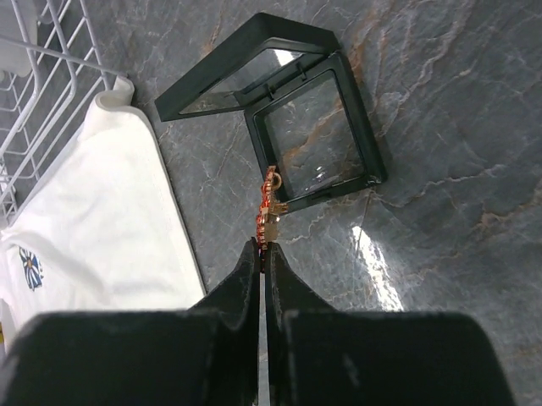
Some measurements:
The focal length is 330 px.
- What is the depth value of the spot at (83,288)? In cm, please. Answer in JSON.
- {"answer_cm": 38.9}
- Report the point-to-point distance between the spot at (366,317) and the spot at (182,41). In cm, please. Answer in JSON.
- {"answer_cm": 25.9}
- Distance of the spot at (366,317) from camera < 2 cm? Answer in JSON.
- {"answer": false}
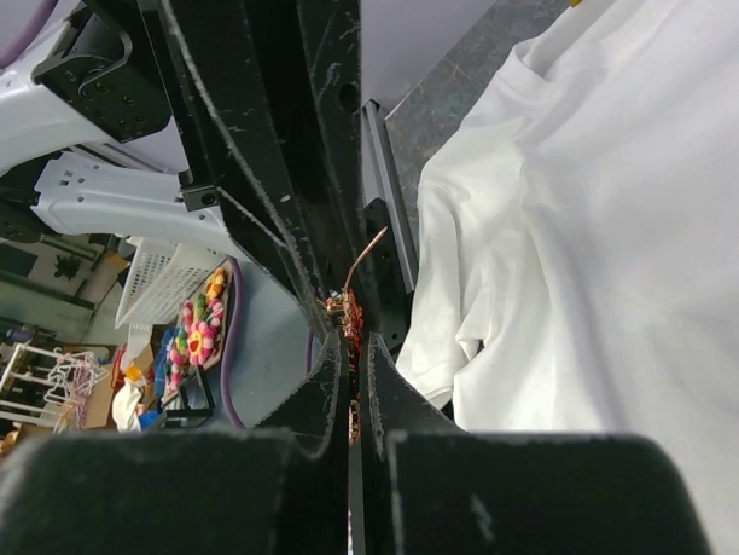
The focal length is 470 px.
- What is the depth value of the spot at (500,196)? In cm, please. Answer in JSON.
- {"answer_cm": 40.0}
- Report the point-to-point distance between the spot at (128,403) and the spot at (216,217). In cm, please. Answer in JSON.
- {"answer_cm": 258.3}
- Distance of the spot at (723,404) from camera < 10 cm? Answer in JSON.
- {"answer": false}
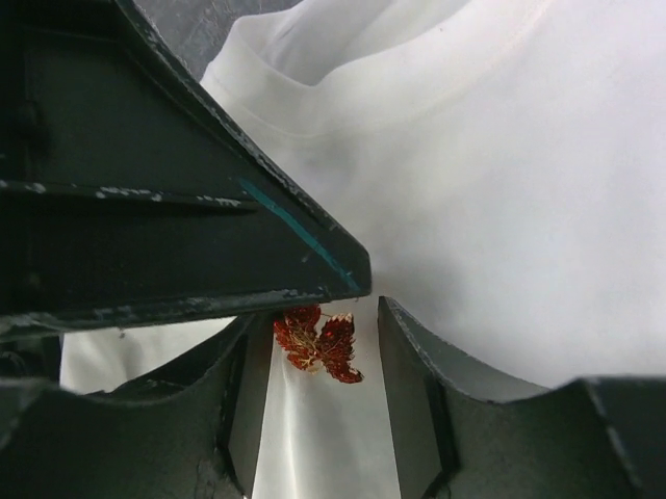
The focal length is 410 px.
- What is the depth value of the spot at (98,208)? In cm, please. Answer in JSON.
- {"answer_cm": 8.3}
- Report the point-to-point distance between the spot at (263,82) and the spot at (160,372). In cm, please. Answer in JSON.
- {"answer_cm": 15.0}
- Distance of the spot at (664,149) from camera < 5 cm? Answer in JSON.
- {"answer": false}
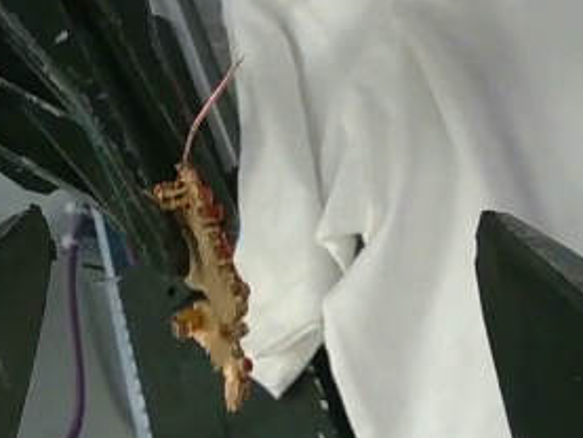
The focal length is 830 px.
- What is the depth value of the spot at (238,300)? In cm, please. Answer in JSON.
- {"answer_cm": 16.5}
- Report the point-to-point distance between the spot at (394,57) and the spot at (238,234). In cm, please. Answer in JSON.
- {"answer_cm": 12.2}
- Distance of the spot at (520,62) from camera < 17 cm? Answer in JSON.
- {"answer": false}
